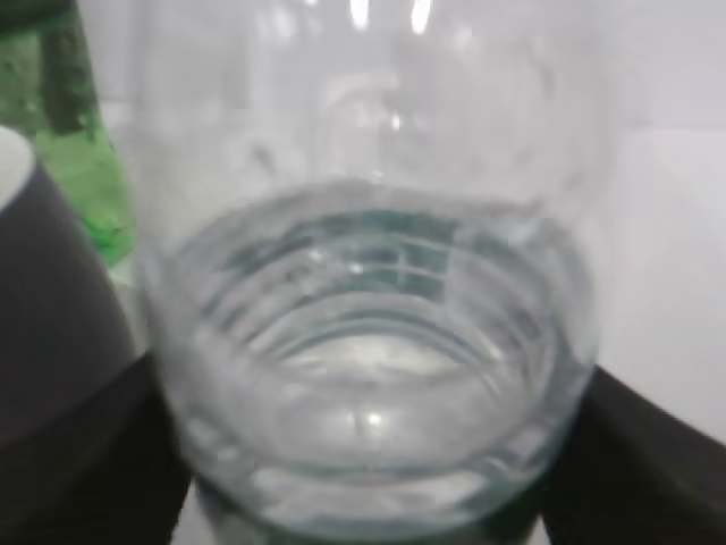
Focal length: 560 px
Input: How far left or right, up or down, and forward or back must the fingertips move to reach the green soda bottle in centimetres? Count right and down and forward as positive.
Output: (-10.1, -4.1, 9.2)
